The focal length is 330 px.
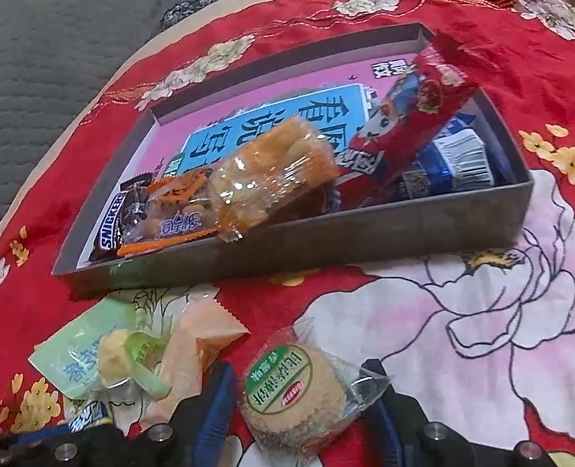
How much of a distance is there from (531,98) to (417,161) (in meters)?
0.133

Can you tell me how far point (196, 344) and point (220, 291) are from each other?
0.038 metres

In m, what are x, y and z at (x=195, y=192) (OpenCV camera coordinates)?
(-0.049, -0.023, 0.173)

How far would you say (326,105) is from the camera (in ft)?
0.792

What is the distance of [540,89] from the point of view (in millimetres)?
170

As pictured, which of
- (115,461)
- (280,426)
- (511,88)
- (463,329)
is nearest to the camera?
(115,461)

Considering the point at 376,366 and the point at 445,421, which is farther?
the point at 376,366

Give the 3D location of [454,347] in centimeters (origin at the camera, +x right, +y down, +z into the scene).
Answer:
(6.2, 4.1, 10.5)

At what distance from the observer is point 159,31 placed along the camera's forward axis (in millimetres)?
1035

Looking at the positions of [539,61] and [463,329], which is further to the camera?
[539,61]

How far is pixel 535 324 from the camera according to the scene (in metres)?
0.096

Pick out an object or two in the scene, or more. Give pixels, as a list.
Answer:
- red flowered blanket (572, 85)
- grey mat (7, 85)

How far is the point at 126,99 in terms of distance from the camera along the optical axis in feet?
1.635

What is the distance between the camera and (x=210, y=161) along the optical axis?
252mm

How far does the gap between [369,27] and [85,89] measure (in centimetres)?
80.3

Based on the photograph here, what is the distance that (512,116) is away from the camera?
0.166 m

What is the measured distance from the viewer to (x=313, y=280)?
150mm

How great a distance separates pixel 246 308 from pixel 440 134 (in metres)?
0.126
